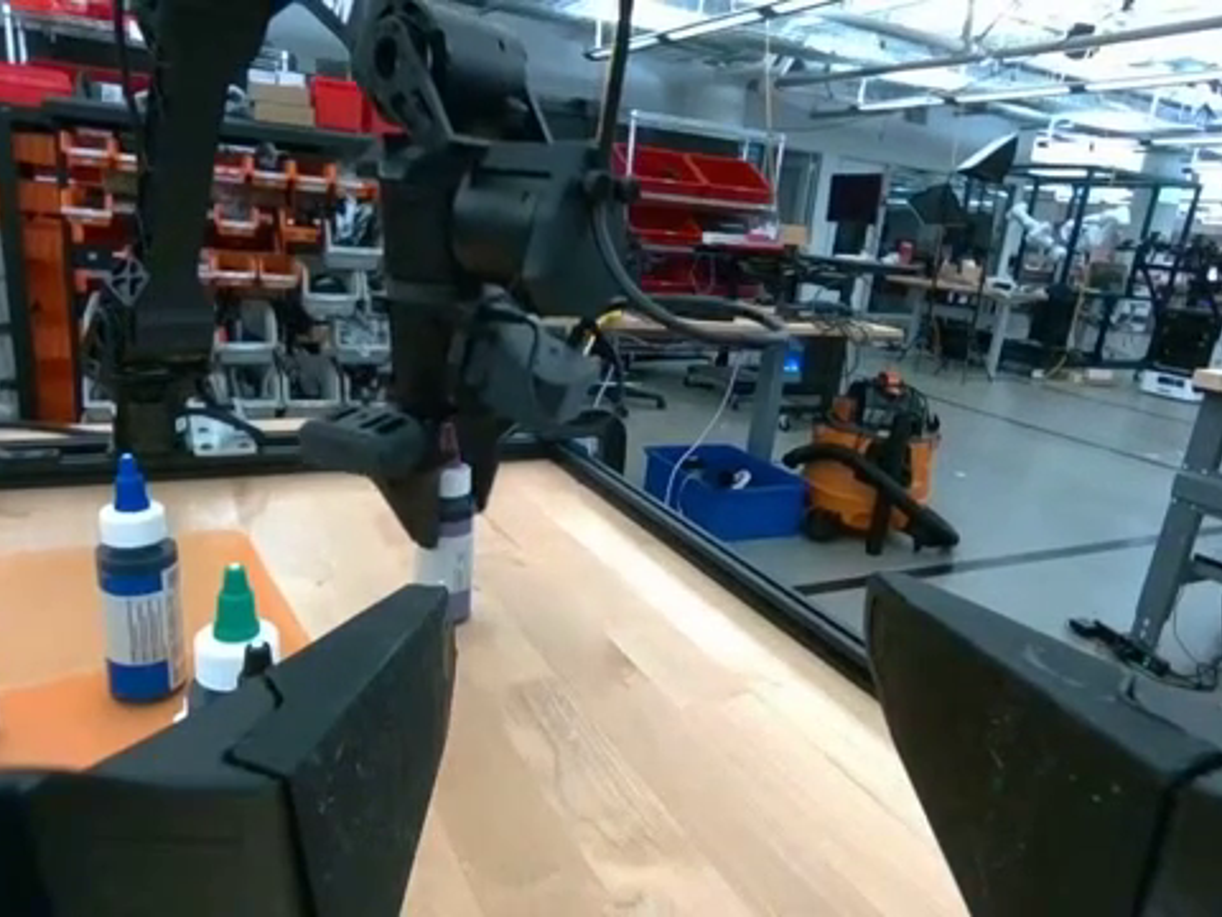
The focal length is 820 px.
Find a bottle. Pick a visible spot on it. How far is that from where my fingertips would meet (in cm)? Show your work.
Where the fingertips would meet: at (666, 601), depth ≈ 10.9 cm
Bottle: at (136, 559), depth ≈ 36.8 cm
Ahead = object depth - fingertip depth = 36.8 - 10.9 = 25.9 cm
Right of the fingertips ≈ -21.4 cm
Down from the fingertips ≈ 2.6 cm
Distance = √(ahead² + right² + down²) = √(25.9² + (-21.4)² + 2.6²) = 33.7 cm
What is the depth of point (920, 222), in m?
5.07
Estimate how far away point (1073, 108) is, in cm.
535.7
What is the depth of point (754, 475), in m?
3.01
